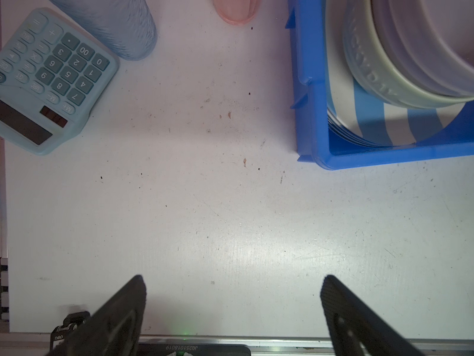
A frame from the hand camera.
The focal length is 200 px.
Input: Would tapping the calculator seen at (34,80) from the right move it closer to the middle of the image?
Output: no
Input: Suppose the pale green bowl seen at (385,83) and a cup placed at the exact middle of the image trade positions. Which way does the pale green bowl seen at (385,83) travel, right or left?
Output: left
